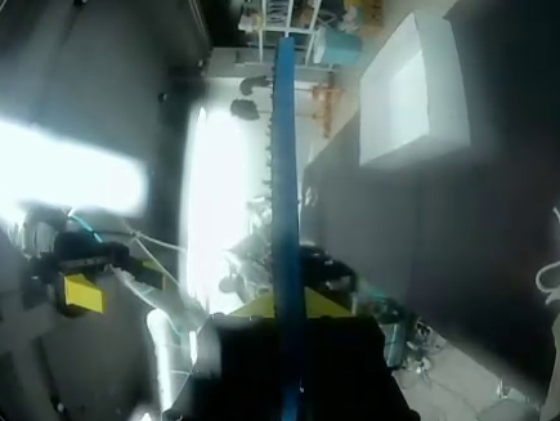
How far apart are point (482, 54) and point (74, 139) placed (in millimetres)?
3030

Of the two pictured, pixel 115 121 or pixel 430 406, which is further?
pixel 115 121

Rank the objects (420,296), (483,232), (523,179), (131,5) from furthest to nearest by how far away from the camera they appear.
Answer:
(131,5) > (420,296) > (483,232) > (523,179)

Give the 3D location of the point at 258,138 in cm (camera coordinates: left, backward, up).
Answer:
(38.5, -455.3, 123.4)

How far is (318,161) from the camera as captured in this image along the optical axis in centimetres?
200.4

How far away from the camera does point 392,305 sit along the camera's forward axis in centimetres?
194.7

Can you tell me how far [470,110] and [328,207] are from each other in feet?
4.02

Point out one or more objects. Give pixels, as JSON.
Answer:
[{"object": "insole", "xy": [287, 238]}]

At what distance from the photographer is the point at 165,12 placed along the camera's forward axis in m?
3.00

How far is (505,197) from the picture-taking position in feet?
1.03

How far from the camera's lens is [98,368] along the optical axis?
236.3 cm

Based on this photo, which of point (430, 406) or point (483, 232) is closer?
point (483, 232)

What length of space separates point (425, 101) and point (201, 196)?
440.2cm

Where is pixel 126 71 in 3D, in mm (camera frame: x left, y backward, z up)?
(1979, -2718, 1707)

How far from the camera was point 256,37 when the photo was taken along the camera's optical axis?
4472 millimetres

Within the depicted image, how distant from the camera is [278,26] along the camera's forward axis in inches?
133.33

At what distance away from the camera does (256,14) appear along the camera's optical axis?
3234 mm

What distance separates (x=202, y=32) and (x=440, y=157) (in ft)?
16.15
